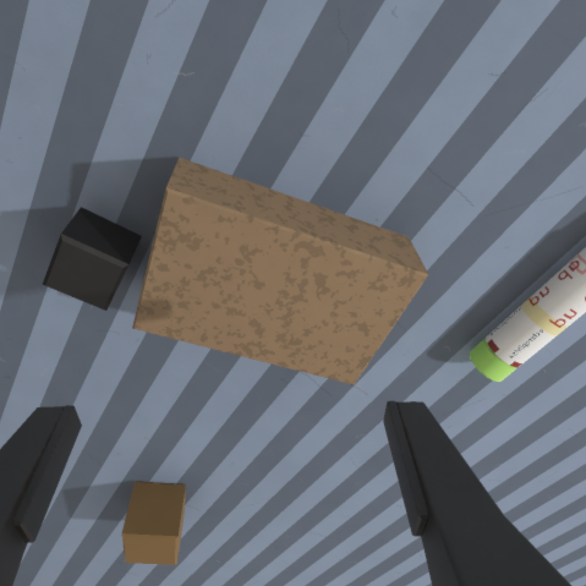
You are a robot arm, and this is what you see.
Prompt: If you measured straight from the box at column 273, row 275 to the block at column 91, row 258 with a ruler, what would you get?
(1) 60 millimetres
(2) 29 millimetres
Response: (1)

Prompt: How far is the marker at column 551, row 308 from where the picture was taken?
(1) 64 millimetres
(2) 303 millimetres
(3) 107 millimetres
(4) 180 millimetres
Response: (4)

Prompt: Depth-wise, the block at column 91, row 258 or point column 193, row 584: which comes first?
(1) the block at column 91, row 258
(2) point column 193, row 584
Response: (1)

Prompt: Tell me whether point column 459, row 7 is closer to the camera than point column 470, row 417.
(1) Yes
(2) No
Response: (1)

